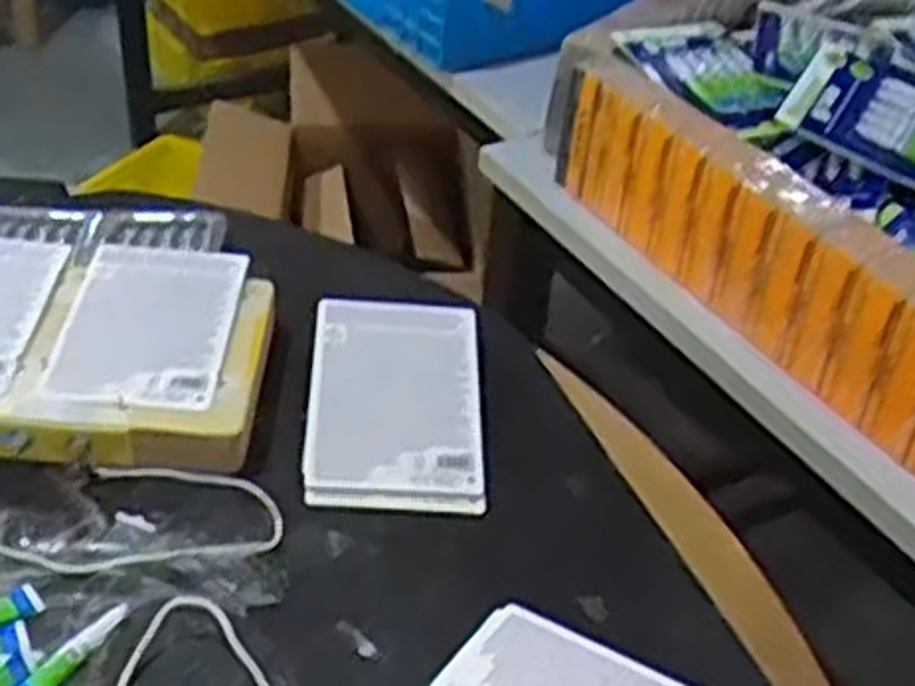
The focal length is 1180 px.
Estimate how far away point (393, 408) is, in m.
0.810
